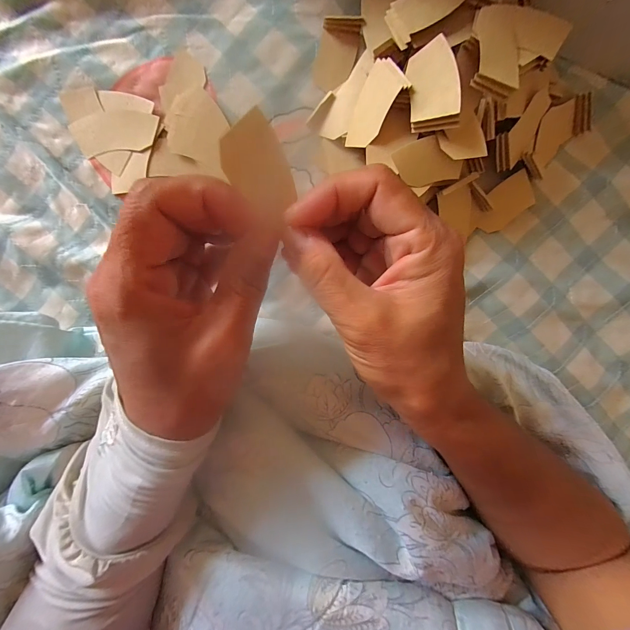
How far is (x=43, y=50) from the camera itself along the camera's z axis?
0.206 m

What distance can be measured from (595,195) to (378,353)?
22.0 cm

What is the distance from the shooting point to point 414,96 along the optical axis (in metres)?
0.173

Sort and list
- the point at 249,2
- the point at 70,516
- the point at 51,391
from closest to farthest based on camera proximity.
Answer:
the point at 70,516, the point at 51,391, the point at 249,2

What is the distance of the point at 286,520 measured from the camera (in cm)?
18.2

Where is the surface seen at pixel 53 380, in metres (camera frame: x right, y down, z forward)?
(-0.157, 0.039, 0.181)

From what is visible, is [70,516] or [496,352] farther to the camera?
[496,352]

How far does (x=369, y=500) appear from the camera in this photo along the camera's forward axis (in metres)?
0.177

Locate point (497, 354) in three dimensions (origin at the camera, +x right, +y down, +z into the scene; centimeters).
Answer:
(13.8, 3.0, 22.7)

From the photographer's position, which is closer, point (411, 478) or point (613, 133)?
point (411, 478)

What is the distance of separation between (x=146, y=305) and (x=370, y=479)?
0.156 m

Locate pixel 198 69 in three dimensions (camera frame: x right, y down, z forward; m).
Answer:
(-0.080, -0.169, 0.208)

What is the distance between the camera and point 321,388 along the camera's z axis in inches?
7.49

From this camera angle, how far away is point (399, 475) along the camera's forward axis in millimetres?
183

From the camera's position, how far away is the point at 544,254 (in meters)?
0.225

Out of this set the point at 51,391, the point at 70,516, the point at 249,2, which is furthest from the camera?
the point at 249,2

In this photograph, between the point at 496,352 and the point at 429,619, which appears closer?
the point at 429,619

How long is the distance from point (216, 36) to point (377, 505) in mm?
321

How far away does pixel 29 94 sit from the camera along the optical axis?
0.684 feet

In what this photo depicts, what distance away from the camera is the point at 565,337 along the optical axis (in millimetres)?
229

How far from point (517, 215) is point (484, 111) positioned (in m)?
0.079

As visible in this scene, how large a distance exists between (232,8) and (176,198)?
18.9 cm

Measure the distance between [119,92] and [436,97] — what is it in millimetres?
209
